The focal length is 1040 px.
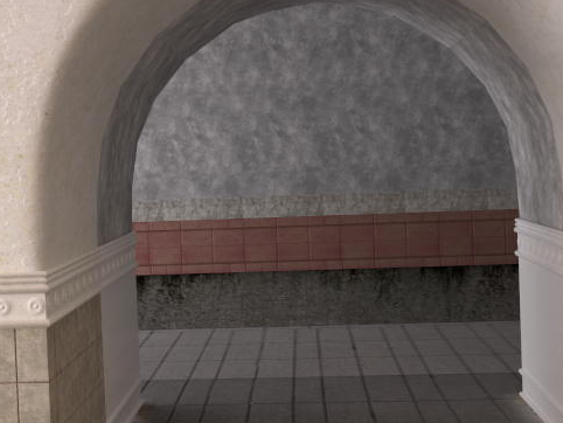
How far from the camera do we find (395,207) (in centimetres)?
1289

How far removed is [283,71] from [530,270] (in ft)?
19.8

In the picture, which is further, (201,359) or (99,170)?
(201,359)

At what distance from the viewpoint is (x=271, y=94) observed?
12544 mm

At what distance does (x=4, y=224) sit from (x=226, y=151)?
320 inches

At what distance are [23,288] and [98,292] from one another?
1185mm

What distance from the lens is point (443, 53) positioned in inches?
482

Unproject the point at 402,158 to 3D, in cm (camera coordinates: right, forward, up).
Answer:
(148, 1281, 65)

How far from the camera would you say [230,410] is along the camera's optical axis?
23.3 feet

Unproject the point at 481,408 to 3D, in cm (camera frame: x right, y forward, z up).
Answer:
(132, 702, -130)

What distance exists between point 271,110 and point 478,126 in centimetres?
251

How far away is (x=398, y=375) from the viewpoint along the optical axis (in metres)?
8.10

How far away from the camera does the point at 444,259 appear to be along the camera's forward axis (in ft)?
42.4

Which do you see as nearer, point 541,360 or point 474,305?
point 541,360

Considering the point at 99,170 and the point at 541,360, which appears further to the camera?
the point at 541,360

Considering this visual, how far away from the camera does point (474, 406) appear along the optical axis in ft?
23.2

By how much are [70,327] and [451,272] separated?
838 centimetres

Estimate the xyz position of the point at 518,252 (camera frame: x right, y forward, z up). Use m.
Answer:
(1.61, 7.22, -0.28)

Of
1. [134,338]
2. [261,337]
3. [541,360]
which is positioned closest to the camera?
[541,360]

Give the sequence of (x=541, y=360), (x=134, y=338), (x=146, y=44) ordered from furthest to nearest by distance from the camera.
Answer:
(x=134, y=338) > (x=541, y=360) > (x=146, y=44)

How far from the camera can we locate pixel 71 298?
5310mm

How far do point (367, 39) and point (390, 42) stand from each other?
0.91 ft

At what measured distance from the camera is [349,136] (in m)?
12.8
